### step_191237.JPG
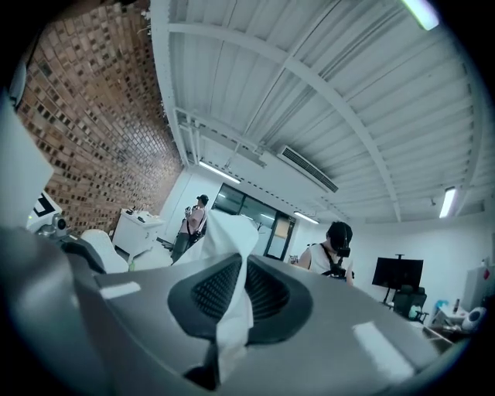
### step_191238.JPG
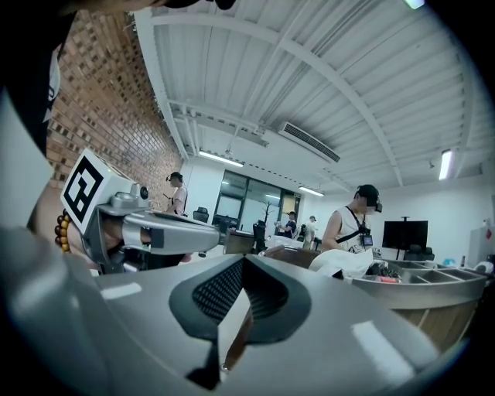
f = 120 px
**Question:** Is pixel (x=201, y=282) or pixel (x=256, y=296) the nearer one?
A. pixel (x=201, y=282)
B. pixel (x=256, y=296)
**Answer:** A. pixel (x=201, y=282)

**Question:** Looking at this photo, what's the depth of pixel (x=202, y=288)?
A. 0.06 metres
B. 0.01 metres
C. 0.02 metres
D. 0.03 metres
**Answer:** A. 0.06 metres

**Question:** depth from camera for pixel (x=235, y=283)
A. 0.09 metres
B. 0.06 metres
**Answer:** A. 0.09 metres

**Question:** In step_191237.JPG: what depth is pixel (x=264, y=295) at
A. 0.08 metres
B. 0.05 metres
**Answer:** A. 0.08 metres

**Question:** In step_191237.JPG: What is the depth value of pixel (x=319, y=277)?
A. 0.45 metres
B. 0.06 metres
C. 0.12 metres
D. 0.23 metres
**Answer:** B. 0.06 metres

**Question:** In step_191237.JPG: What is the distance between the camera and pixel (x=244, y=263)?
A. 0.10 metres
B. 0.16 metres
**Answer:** A. 0.10 metres

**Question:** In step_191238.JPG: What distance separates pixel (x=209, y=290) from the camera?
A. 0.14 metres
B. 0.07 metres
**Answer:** B. 0.07 metres

